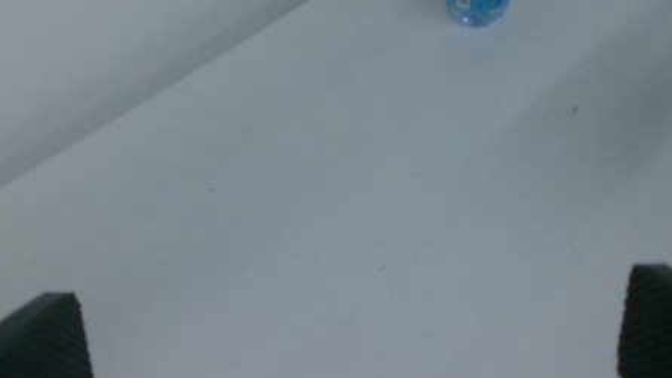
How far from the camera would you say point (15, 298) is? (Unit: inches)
21.5

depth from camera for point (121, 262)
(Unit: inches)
21.9

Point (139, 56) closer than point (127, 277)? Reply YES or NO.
NO.

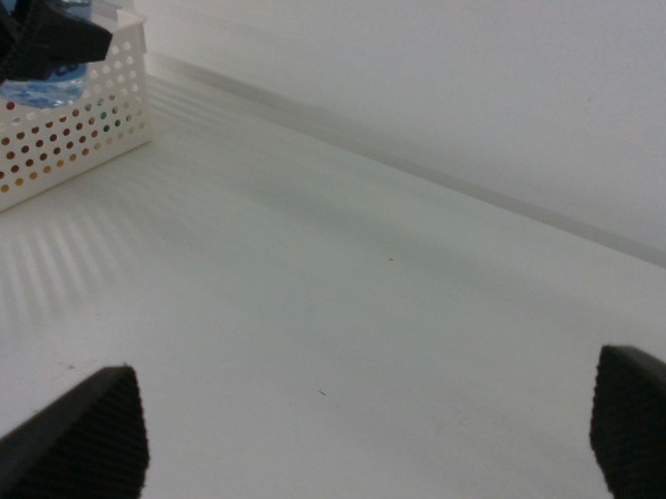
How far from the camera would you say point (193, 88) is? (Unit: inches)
34.5

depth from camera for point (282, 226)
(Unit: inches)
24.9

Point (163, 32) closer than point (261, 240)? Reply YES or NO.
NO.

